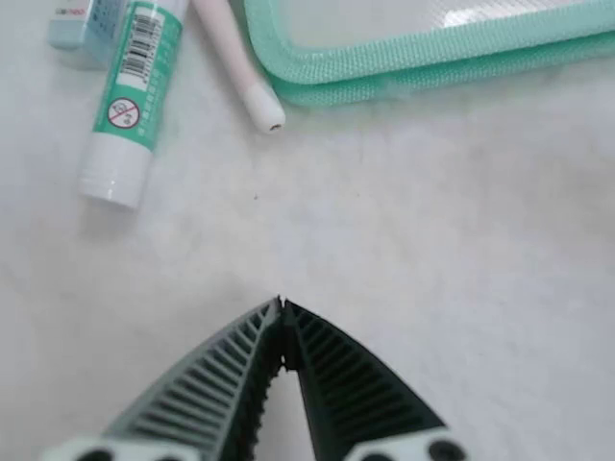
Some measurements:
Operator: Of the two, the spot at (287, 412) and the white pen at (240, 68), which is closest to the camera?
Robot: The spot at (287, 412) is nearer the lens.
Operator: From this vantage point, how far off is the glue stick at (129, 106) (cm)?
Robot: Maybe 15.0 cm.
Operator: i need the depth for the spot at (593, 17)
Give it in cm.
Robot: It's roughly 14.4 cm from the lens.
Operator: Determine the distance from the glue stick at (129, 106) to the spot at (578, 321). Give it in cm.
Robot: I'd say 16.2 cm.
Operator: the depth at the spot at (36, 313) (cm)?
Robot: About 15.7 cm from the camera.
